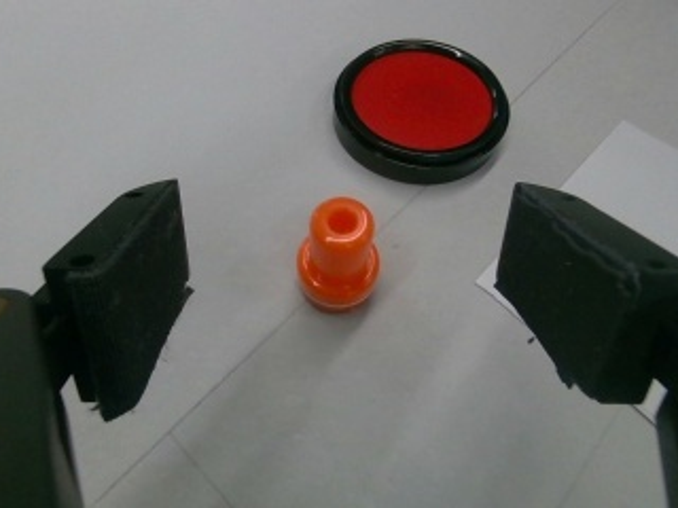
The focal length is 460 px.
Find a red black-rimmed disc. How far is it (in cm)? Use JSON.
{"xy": [420, 100], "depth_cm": 17.9}
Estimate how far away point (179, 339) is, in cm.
14.4
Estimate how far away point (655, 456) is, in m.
0.129
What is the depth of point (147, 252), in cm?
8.9
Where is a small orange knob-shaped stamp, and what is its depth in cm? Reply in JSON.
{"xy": [337, 252], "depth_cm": 12.6}
